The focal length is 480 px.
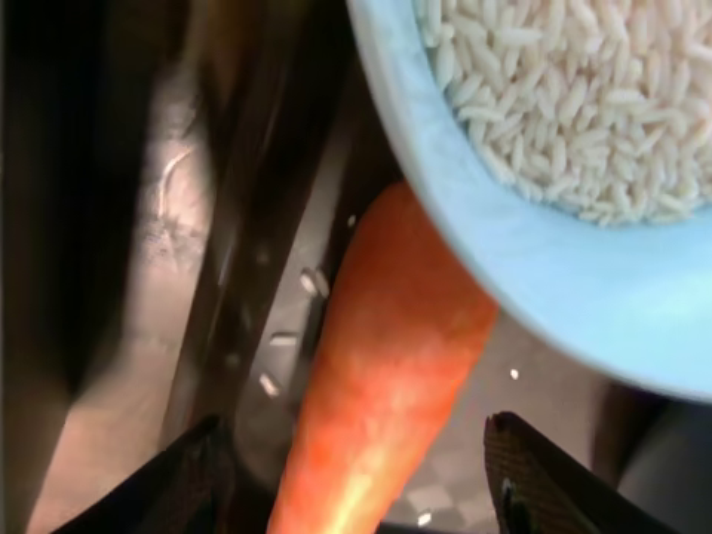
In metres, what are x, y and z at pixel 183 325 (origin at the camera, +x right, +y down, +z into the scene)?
(-0.040, 0.014, 0.112)

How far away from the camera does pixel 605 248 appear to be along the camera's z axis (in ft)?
0.255

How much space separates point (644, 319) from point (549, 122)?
0.104 feet

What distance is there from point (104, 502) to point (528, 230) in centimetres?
6.8

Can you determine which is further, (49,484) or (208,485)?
(49,484)

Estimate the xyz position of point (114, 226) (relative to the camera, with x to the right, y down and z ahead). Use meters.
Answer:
(-0.050, -0.008, 0.100)

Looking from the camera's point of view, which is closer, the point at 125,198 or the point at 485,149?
the point at 485,149

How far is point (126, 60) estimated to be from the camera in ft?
0.278

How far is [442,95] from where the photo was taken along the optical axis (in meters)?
0.067

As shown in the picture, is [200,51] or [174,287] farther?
[174,287]

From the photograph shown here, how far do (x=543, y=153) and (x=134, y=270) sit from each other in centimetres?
8.5

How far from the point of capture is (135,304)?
0.359 ft

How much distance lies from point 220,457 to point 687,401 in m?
0.102

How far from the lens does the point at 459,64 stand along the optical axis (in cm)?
6.6

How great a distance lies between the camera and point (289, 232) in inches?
3.97

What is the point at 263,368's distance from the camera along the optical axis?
0.118 metres

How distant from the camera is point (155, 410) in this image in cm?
12.5

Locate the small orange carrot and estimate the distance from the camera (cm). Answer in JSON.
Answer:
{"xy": [386, 370], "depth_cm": 8.2}
